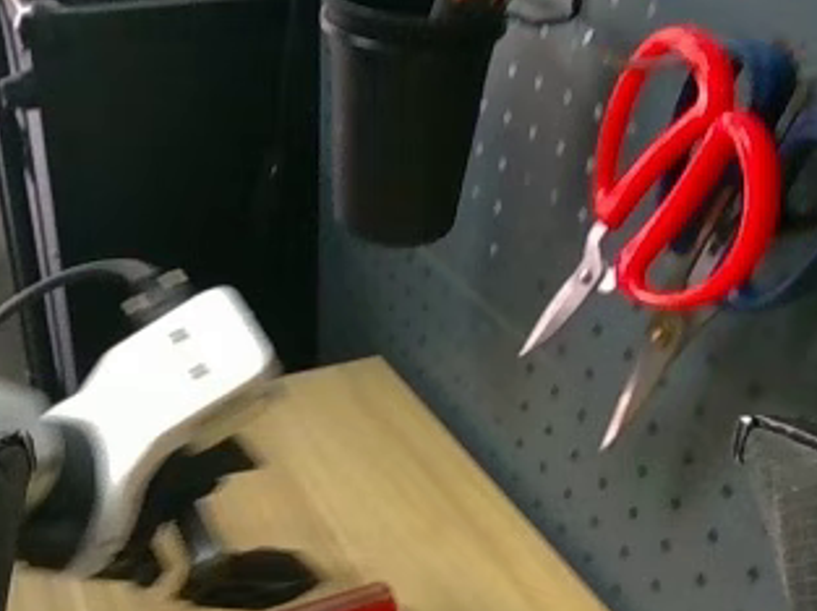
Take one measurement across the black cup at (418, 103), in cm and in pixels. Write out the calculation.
Real size ~ 6.4 cm
Edge pixels: (332, 103), (478, 103)
Size in pixels = 478 - 332 = 146 px
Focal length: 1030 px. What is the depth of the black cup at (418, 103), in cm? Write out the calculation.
Distance from the camera = focal length * real size / size in pixels = 1030 * 6.4 / 146 = 45.2 cm
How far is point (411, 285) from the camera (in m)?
0.664
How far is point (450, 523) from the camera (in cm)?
55.4
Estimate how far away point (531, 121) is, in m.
0.487
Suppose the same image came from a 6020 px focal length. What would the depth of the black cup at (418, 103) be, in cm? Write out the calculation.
Distance from the camera = focal length * real size / size in pixels = 6020 * 6.4 / 146 = 263.9 cm
